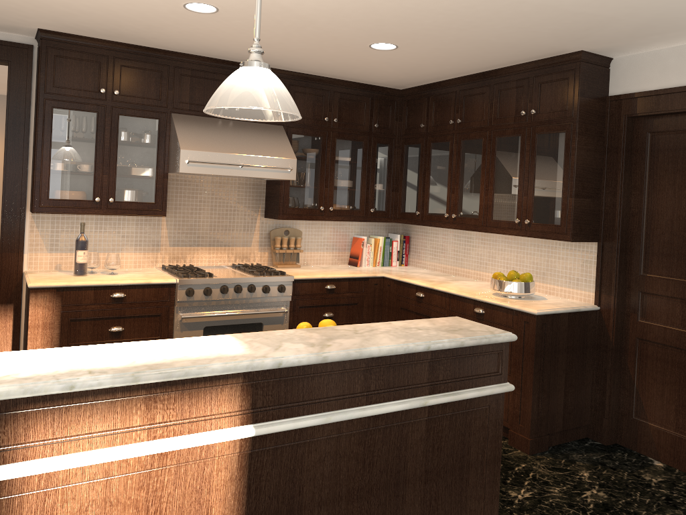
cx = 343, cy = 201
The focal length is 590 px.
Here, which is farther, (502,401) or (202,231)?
(202,231)

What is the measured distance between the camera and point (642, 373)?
3.85 meters

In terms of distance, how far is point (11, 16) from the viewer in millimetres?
3743

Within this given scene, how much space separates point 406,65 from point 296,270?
1.93m

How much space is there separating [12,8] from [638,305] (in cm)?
435

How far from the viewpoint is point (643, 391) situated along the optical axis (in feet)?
12.6

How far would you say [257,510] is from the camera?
1686 mm

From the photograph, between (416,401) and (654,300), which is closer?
(416,401)

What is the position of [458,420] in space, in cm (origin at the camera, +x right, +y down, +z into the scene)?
(40, 77, 207)

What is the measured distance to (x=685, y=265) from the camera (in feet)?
11.9

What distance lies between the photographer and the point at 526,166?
424 centimetres

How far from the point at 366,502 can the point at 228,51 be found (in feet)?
11.1

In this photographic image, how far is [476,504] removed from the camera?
6.97ft

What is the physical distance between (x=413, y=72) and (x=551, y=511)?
319 cm

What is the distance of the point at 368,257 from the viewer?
558 cm

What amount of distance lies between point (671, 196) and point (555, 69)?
1.12 meters

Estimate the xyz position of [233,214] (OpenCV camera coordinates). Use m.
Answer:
(-0.94, 0.11, 5.08)

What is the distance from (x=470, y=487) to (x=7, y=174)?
374cm

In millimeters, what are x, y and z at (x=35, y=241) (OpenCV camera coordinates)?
(-2245, 288, 4313)

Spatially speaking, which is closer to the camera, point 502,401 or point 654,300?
point 502,401

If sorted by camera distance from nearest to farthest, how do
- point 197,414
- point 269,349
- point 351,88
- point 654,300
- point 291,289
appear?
point 197,414 < point 269,349 < point 654,300 < point 291,289 < point 351,88

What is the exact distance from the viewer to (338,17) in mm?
3423

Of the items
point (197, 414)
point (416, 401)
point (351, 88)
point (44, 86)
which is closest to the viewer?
point (197, 414)
